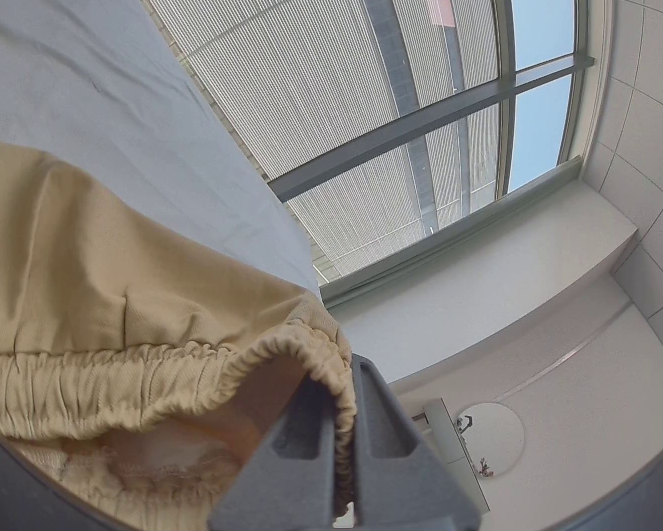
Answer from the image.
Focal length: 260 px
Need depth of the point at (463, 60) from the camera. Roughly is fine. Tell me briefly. Close to 1.1 m.
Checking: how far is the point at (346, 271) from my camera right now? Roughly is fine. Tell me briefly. 2.1 m.
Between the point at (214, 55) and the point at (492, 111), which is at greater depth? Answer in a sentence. The more distant is the point at (492, 111).
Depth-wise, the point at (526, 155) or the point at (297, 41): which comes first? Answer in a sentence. That would be the point at (297, 41).
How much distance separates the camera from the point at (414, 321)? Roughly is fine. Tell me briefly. Looks like 1.9 m.
